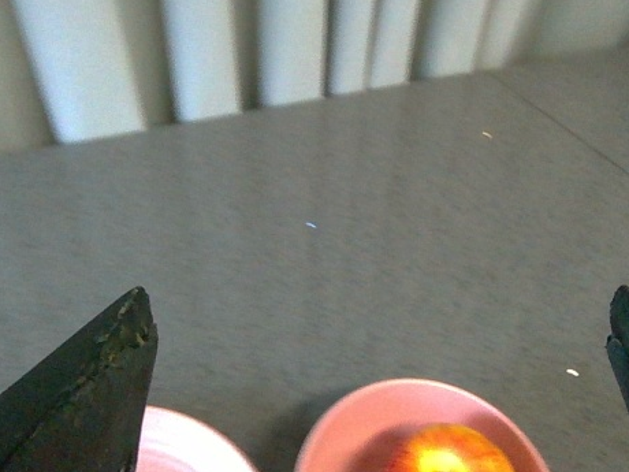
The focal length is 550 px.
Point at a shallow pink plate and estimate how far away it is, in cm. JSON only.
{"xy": [348, 449], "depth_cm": 30.5}
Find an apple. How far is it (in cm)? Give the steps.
Pixel: (446, 460)
Endpoints: (390, 462), (510, 462)
Apparent size = 510 - 390 = 120 px
Actual size ≈ 6.0 cm
Depth = focal length × actual size / apparent size = 550 × 6.0 / 120 = 27.5 cm
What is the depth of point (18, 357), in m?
0.373
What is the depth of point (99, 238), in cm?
47.1
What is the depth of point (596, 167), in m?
0.607
